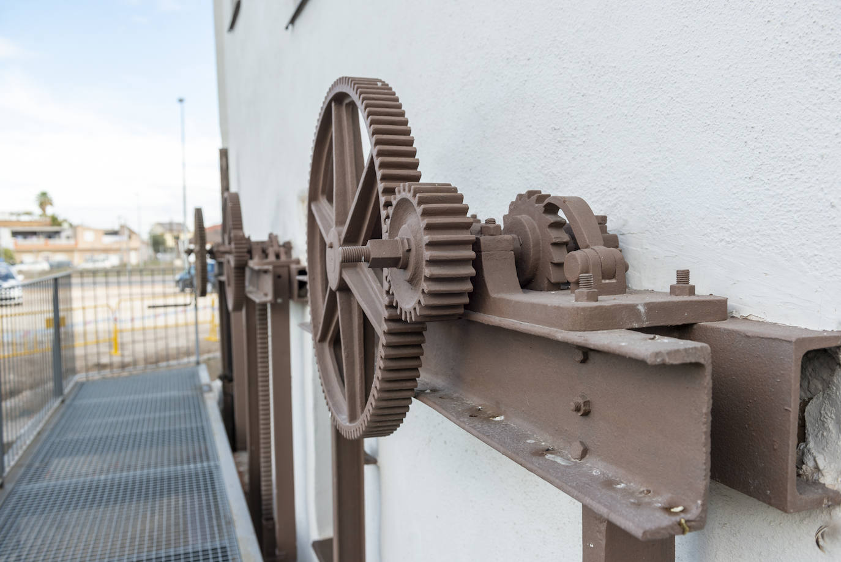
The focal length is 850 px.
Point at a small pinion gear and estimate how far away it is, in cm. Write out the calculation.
Position in the image: (431, 252)
Opposite edges: (429, 184), (432, 319)
Apparent size = sqrt((432 - 429)^2 + (319 - 184)^2) = 135 px
Real size: about 21.6 cm
Depth = focal length * real size / apparent size = 850 * 21.6 / 135 = 136.0 cm
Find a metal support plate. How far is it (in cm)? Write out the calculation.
Position in the image: (600, 444)
Opposite edges: (425, 345), (708, 467)
Apparent size = sqrt((708 - 425)^2 + (467 - 345)^2) = 308 px
Real size: about 43.5 cm
Depth = focal length * real size / apparent size = 850 * 43.5 / 308 = 120.0 cm
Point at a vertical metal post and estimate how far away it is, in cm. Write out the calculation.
Position in the image: (252, 415)
Opposite edges: (247, 298), (265, 553)
Apparent size = sqrt((265 - 247)^2 + (553 - 298)^2) = 256 px
Real size: about 148.2 cm
Depth = focal length * real size / apparent size = 850 * 148.2 / 256 = 492.1 cm
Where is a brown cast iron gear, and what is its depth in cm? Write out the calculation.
Position in the image: (355, 289)
Opposite edges: (352, 79), (365, 436)
Apparent size = sqrt((365 - 352)^2 + (436 - 79)^2) = 357 px
Real size: about 76.4 cm
Depth = focal length * real size / apparent size = 850 * 76.4 / 357 = 181.9 cm
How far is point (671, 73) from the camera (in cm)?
135.4
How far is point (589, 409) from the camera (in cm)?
123.8
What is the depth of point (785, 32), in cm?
118.7
